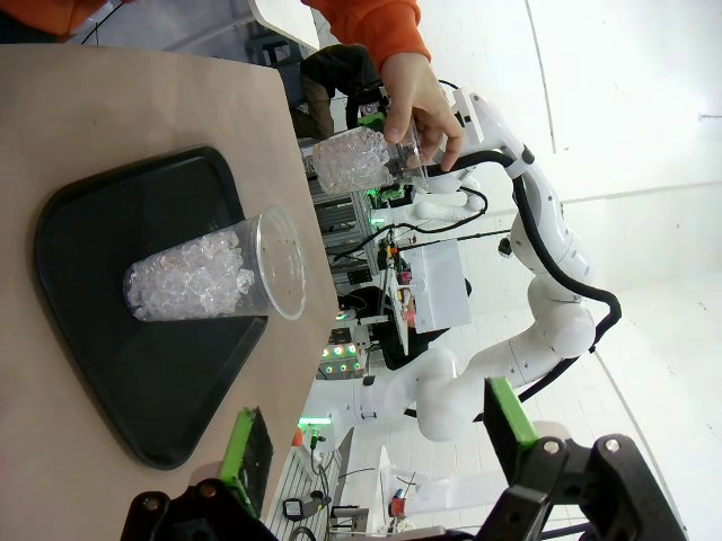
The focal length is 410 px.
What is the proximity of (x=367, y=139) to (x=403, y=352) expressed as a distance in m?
2.771

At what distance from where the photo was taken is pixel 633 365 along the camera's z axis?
3.126 meters

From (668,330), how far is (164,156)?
14.407 ft

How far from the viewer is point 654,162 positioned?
134.19 inches

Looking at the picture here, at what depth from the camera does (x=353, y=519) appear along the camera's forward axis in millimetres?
1179

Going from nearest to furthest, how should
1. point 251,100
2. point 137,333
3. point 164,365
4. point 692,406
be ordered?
point 137,333 → point 164,365 → point 251,100 → point 692,406

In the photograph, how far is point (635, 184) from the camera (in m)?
3.567

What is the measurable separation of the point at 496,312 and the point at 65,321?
14.579 ft

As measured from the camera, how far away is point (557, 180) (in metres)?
3.754

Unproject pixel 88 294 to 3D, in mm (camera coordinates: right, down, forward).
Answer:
(-227, 1, 275)

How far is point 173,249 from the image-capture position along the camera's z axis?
0.315 metres

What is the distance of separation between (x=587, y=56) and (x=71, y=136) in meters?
4.265

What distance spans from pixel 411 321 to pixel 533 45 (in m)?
2.859

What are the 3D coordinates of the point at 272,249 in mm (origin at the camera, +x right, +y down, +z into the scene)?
(-81, -36, 330)

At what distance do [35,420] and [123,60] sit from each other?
0.344 meters

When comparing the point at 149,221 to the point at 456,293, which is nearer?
the point at 149,221

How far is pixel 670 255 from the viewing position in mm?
3814

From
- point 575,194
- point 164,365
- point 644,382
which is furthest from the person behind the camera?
point 575,194

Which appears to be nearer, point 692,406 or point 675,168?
point 692,406

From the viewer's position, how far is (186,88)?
17.06 inches

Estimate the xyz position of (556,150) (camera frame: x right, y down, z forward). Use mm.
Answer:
(1868, -1428, 3611)

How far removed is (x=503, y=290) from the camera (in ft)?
13.929

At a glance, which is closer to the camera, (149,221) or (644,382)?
(149,221)
